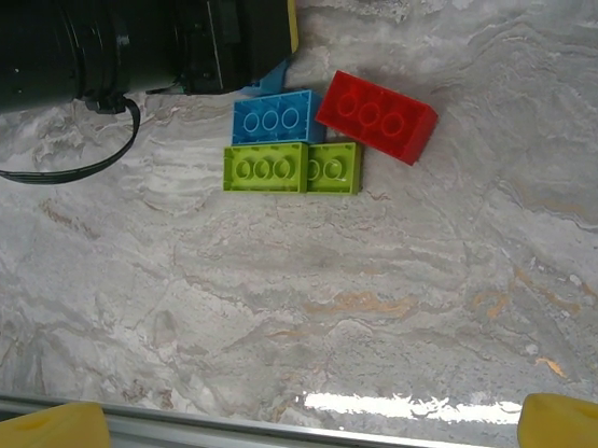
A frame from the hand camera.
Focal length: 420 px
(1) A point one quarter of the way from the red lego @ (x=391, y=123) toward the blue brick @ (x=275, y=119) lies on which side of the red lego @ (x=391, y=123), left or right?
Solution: left
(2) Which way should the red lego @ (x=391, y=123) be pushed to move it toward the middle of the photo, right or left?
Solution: left
